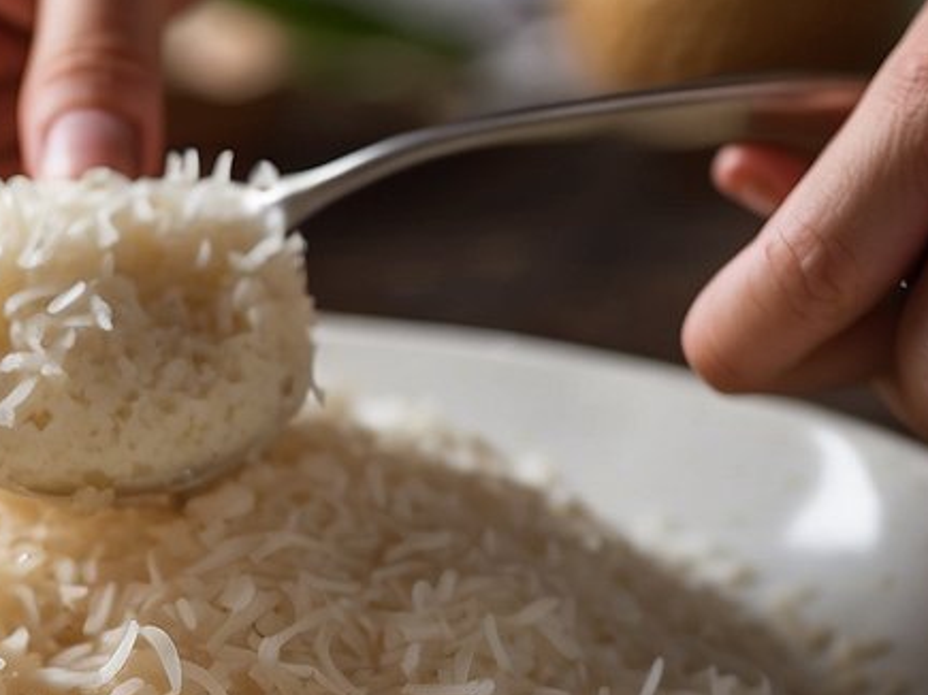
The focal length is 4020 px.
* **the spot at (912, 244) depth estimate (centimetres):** 66
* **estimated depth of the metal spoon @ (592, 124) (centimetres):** 69
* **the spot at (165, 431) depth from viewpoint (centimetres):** 65
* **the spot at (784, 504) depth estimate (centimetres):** 75
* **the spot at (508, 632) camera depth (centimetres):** 64
